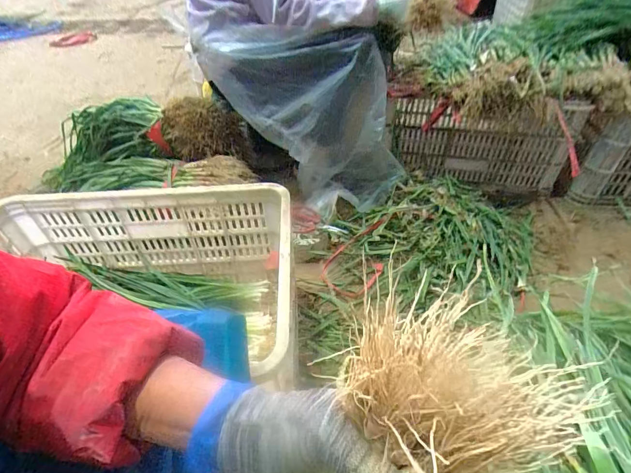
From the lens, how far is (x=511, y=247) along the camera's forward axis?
3.353ft

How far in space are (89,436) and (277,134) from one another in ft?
3.375

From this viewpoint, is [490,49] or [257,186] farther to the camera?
[490,49]

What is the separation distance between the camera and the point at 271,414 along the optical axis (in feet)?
0.723

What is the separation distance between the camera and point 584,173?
1.156 metres

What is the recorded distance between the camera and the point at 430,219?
40.23 inches

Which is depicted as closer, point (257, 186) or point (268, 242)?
point (257, 186)

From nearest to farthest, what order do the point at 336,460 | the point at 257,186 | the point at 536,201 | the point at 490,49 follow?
the point at 336,460
the point at 257,186
the point at 490,49
the point at 536,201

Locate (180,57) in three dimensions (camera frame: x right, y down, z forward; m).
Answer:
(-0.804, -1.065, 2.172)

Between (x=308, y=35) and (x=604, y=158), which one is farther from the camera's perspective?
(x=604, y=158)

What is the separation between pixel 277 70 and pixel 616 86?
3.005 feet

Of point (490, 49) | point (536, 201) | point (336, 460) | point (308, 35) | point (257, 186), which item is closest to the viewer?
point (336, 460)

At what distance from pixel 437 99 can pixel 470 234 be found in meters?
0.427

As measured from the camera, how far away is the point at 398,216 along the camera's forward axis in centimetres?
106.2

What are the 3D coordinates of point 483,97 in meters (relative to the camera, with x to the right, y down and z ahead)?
(0.456, -0.376, 0.992)

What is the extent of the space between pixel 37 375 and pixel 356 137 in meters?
1.002

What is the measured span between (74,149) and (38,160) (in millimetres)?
320

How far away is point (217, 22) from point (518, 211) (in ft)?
3.558

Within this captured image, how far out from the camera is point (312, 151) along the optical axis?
1168 millimetres

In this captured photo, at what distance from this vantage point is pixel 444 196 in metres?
1.060

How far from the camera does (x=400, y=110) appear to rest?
1.172 metres

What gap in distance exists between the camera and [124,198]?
78.8cm

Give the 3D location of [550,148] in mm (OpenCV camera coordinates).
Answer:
(737, -276, 1147)
